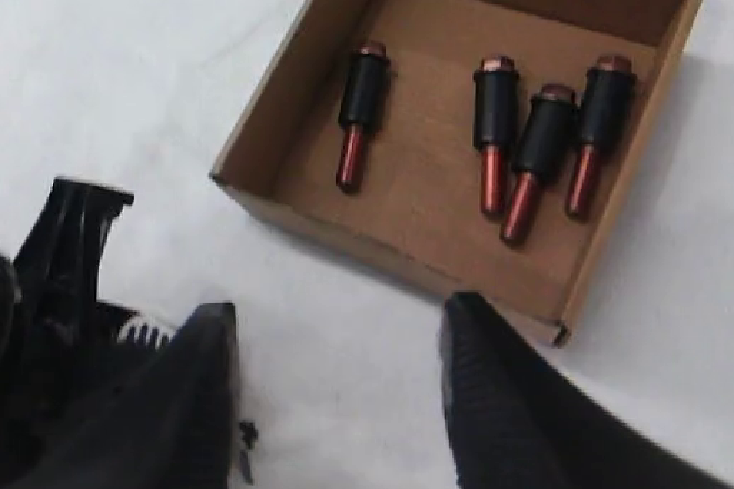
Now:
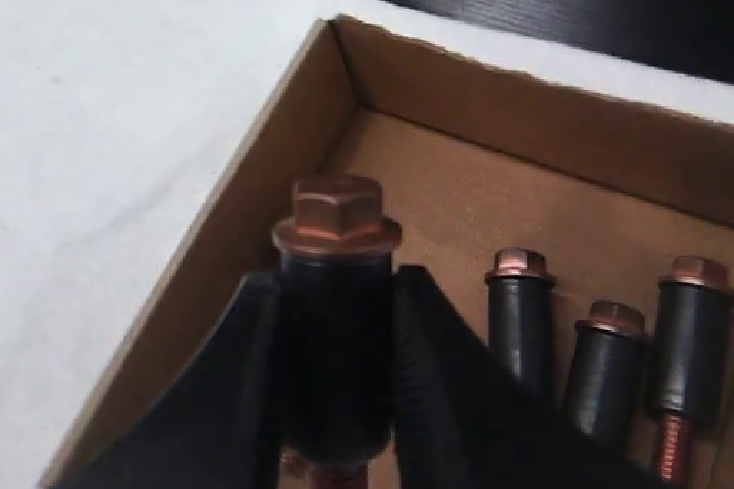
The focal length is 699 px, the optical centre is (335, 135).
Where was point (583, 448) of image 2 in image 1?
on the gripper
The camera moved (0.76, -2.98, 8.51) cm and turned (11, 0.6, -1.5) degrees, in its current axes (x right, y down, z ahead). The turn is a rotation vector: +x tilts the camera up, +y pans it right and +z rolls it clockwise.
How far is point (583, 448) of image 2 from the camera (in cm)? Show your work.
Same point in image 1: it moves with the camera, so can't triangulate
Estimated depth: about 7.3 cm
